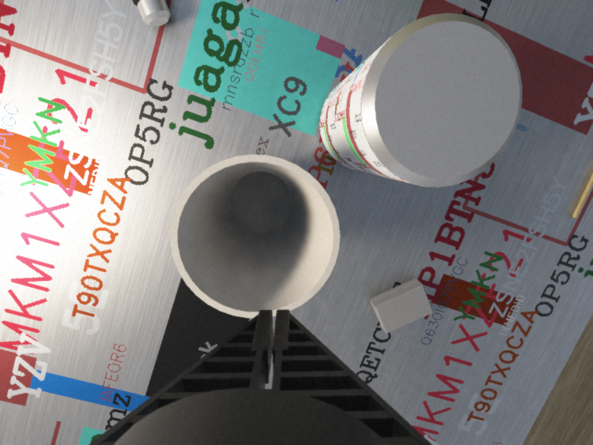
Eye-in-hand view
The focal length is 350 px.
the block at (x=401, y=305) to the cup at (x=254, y=236) straight line: 0.124 m.
the block at (x=401, y=305) range from camera: 0.270 m.
lens-to-can at (x=427, y=104) distance: 0.135 m.
